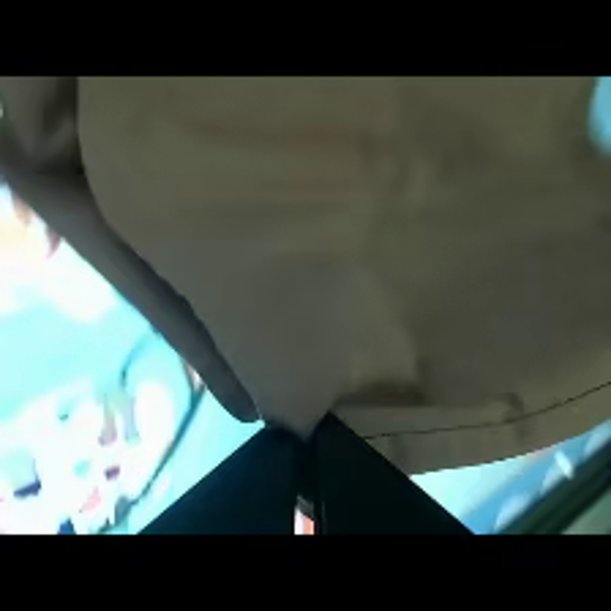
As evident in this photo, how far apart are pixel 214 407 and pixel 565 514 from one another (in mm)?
269

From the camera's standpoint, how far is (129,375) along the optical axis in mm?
318

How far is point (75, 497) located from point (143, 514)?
3.3 cm

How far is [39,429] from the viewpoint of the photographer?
0.296 meters

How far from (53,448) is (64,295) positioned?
71mm

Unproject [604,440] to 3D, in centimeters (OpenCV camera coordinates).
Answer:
(23.2, 9.1, 47.6)

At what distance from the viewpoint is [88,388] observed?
308 millimetres

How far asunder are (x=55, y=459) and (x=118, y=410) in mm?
35

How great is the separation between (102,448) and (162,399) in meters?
0.036

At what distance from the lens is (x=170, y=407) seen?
324 millimetres

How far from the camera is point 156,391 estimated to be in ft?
1.058

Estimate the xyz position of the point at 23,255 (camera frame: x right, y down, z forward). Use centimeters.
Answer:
(-12.0, -2.8, 30.0)

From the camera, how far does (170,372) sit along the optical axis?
0.327 m

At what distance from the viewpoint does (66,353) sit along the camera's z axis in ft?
1.003

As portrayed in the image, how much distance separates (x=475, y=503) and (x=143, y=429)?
8.74 inches

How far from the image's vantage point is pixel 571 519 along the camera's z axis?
17.64 inches

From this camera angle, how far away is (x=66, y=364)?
1.002 ft

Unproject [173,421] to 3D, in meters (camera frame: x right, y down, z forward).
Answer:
(-0.055, 0.052, 0.324)
